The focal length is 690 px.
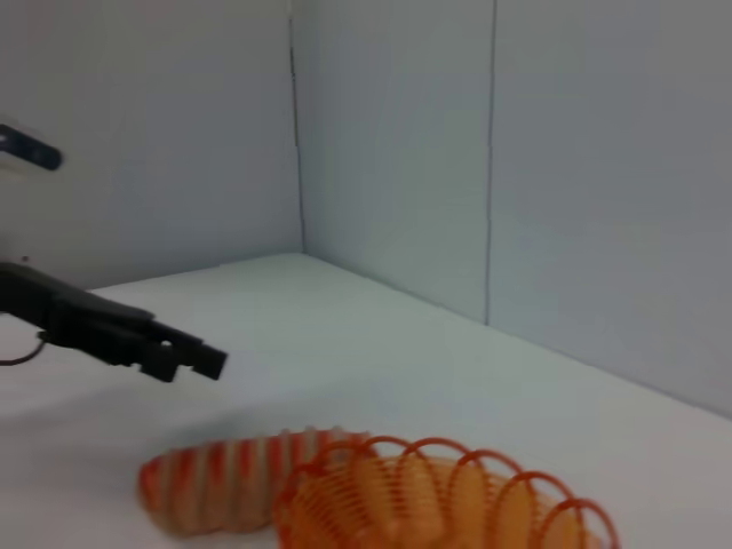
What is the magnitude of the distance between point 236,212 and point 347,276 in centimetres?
19.6

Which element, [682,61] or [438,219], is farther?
[438,219]

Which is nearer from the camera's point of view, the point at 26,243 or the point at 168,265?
the point at 26,243

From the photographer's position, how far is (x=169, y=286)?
882 mm

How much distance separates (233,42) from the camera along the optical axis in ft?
2.996

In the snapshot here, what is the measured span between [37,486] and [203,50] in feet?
2.001

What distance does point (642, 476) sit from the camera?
1.469 feet

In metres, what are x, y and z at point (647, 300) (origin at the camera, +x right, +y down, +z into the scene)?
(0.216, 0.019, 0.550)

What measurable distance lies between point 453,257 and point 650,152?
0.264 metres

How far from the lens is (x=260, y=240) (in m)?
1.007

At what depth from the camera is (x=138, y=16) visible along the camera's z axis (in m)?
0.844

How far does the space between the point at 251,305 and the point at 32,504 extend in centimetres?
38.4

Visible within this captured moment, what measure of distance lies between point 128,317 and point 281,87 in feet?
1.898

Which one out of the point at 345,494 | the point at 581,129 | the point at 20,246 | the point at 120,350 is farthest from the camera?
the point at 20,246

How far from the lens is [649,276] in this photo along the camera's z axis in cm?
54.4

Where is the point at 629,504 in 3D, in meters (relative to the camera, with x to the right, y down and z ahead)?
(0.154, 0.137, 0.419)

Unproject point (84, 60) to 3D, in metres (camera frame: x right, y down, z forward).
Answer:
(-0.340, -0.254, 0.823)

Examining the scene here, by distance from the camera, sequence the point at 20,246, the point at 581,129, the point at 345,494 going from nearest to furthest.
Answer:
the point at 345,494
the point at 581,129
the point at 20,246

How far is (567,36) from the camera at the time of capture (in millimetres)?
558

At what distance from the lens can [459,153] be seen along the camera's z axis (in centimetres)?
69.8

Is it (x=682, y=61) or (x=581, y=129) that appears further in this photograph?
(x=581, y=129)

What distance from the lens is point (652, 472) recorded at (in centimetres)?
45.2

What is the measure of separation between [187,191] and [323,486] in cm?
62.7
